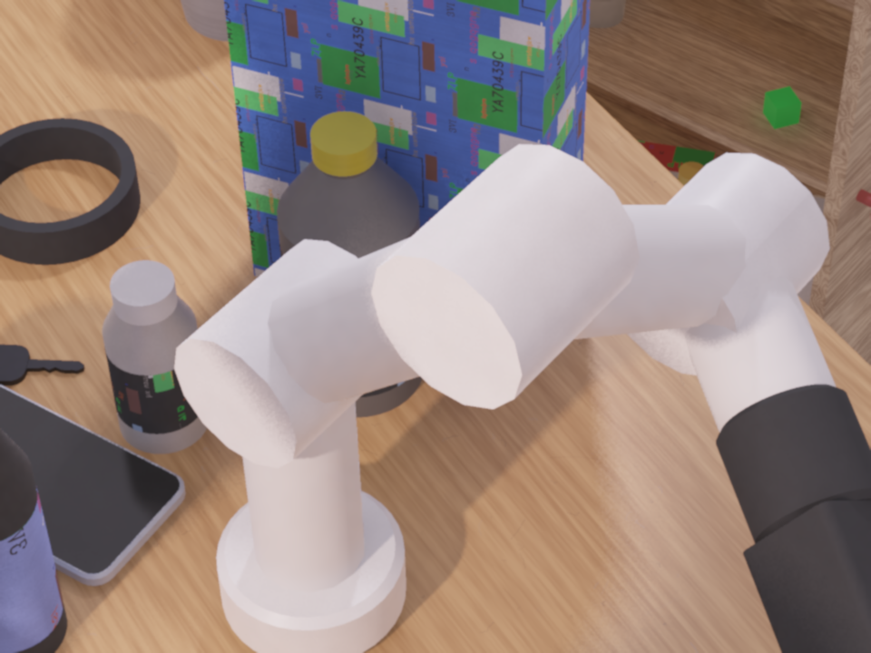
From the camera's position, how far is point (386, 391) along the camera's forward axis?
1.080 meters

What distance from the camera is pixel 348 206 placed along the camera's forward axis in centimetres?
100.4

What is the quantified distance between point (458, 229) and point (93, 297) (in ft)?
1.480

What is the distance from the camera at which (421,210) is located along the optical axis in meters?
1.074

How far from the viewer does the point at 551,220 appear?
2.448 ft

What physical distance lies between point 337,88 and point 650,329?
0.848 ft

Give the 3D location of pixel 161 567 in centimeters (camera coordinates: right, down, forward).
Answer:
(-12.8, 11.3, 102.7)

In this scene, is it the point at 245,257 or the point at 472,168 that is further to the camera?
the point at 245,257

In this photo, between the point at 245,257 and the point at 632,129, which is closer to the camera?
the point at 245,257

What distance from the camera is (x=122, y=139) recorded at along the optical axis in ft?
3.935

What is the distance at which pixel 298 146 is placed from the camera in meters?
1.075

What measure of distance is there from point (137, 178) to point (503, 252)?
1.626ft

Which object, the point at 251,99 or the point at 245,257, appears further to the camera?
the point at 245,257

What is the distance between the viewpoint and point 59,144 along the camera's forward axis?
121.6 cm

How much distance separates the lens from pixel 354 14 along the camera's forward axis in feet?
3.281

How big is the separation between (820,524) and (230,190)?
1.574ft

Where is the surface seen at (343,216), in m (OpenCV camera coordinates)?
(-0.042, -0.050, 1.005)
